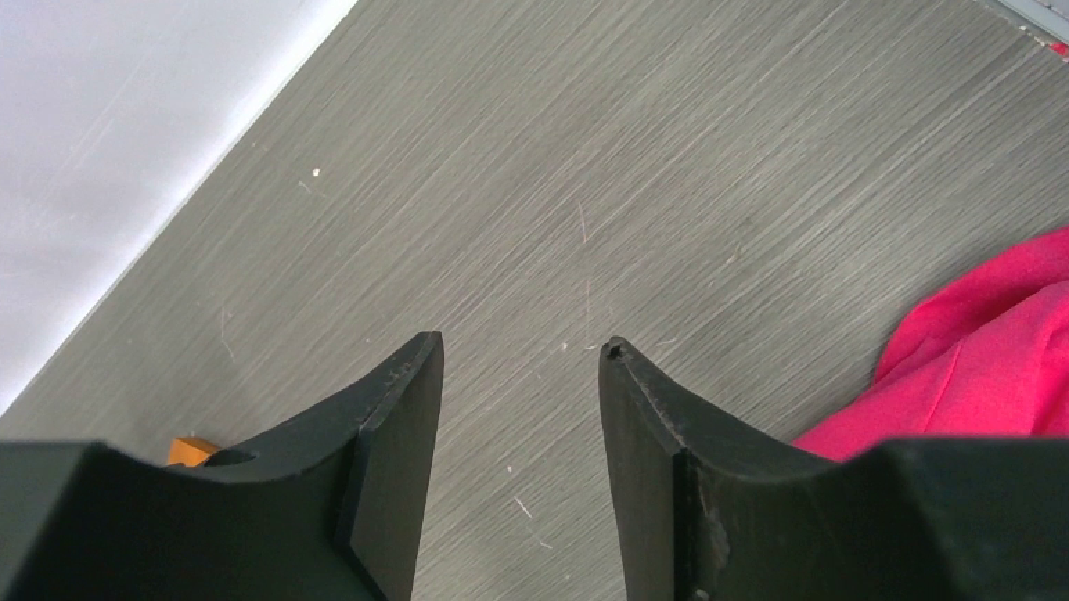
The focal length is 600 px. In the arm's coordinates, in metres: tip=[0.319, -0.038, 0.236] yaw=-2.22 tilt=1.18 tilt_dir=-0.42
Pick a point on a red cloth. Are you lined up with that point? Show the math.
Red cloth: at (1003, 357)
Going straight down, the gripper lands at: (710, 390)
Gap right in the picture ~ 0.126 m
Gap up in the picture ~ 0.005 m
Picture right, in the arm's axes = (cos(yaw), sin(yaw)) = (cos(-2.22), sin(-2.22)) = (-0.605, -0.797)
Picture up, in the arm's axes = (-sin(yaw), cos(yaw)) = (0.797, -0.605)
Move = gap right * picture right + gap up * picture up = 0.126 * (-0.605, -0.797) + 0.005 * (0.797, -0.605) = (-0.072, -0.103) m
Target = tip + move = (0.319, -0.038) + (-0.072, -0.103) = (0.247, -0.141) m
Distance to move = sqrt((-0.072)**2 + (-0.103)**2) = 0.126 m
Lined up (within 0.02 m)? 0.126 >= 0.02, so no
